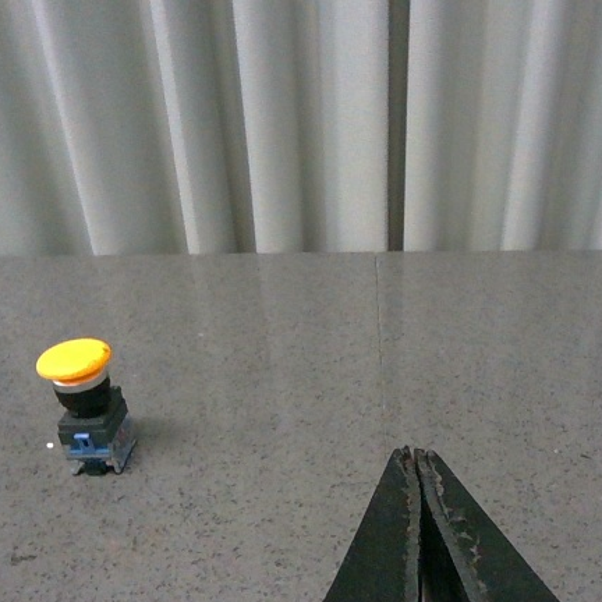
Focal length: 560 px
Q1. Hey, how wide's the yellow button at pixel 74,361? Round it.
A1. 0.04 metres.

